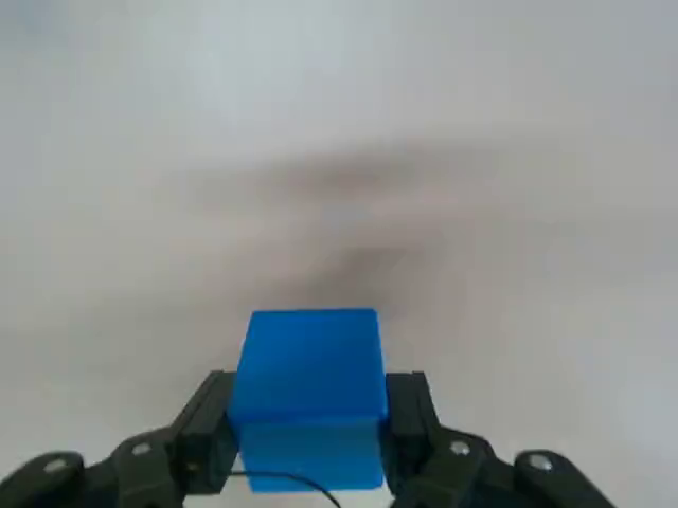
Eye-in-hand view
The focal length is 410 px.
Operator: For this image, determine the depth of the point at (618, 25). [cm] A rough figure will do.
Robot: About 26 cm from the camera.
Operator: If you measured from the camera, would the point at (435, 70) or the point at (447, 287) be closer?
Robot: The point at (435, 70) is nearer the lens.
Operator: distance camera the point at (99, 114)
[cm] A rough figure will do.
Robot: Estimated at 26 cm.
